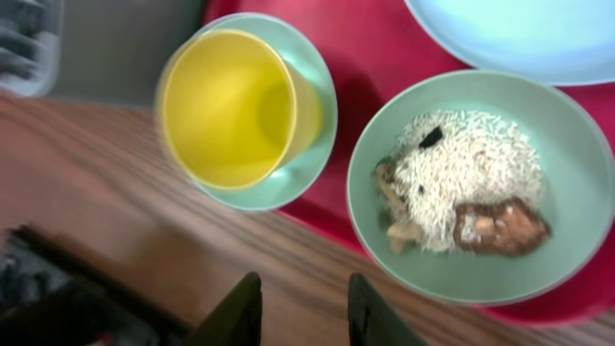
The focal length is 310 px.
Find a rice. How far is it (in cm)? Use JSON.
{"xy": [479, 168], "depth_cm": 18.6}
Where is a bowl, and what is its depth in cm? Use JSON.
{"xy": [464, 278], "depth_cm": 18.0}
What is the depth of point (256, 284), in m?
0.085
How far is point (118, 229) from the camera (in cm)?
32.0
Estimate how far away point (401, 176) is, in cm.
20.0
